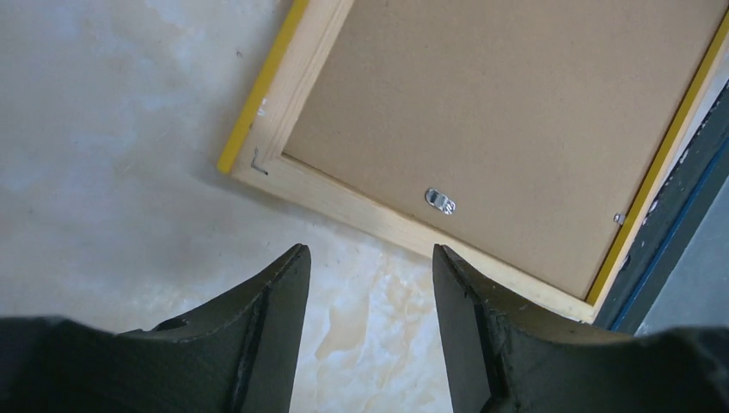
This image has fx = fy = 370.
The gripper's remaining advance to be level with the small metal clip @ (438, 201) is 2.0 inches.
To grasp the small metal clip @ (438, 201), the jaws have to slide right.
